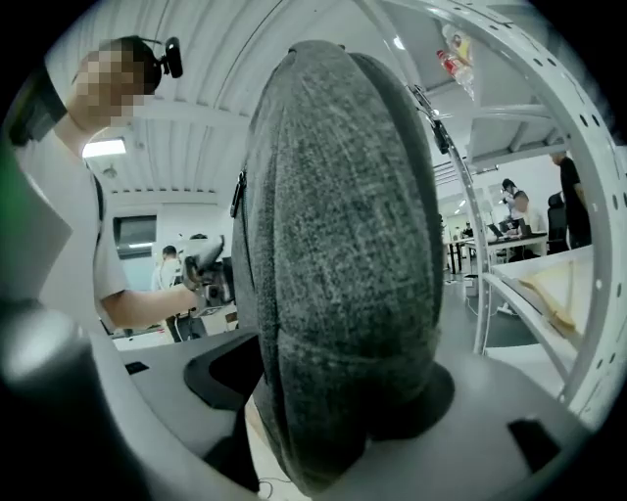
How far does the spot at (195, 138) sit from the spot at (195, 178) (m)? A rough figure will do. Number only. 0.8
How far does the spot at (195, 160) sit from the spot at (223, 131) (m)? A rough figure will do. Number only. 0.7
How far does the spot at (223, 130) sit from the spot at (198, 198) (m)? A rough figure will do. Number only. 1.4
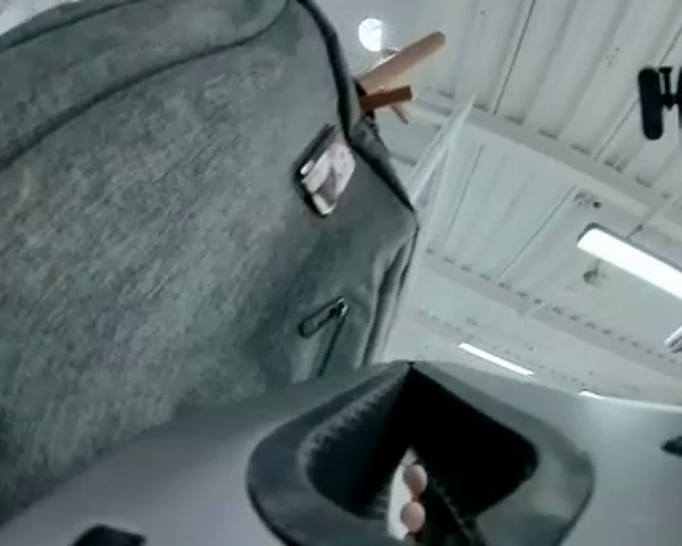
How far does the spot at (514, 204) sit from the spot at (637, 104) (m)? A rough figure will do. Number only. 1.1
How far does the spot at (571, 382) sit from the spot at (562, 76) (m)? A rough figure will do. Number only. 4.0
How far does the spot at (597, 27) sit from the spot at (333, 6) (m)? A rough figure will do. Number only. 1.7
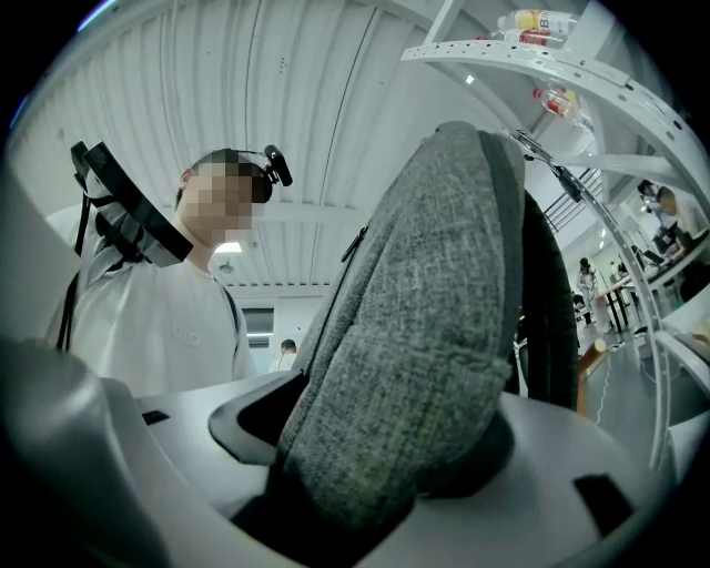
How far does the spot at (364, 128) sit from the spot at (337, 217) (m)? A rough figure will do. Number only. 1.0
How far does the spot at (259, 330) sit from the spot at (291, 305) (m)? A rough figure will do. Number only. 0.9
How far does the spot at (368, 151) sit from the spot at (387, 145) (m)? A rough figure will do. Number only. 0.2
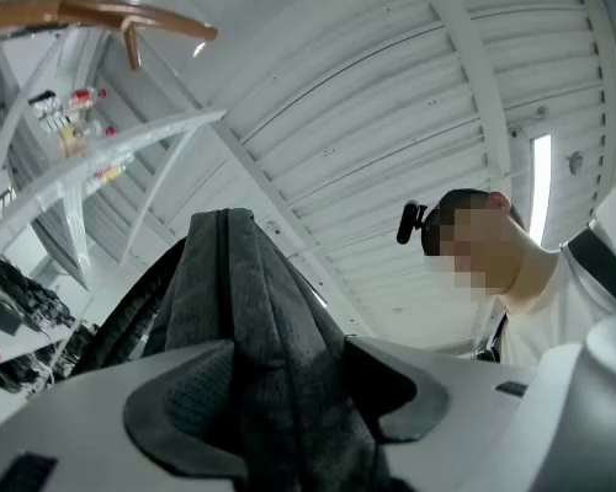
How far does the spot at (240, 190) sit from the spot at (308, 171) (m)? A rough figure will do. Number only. 0.7
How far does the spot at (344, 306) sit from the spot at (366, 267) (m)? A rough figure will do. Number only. 0.8
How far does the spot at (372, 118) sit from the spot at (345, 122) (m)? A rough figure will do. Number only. 0.2
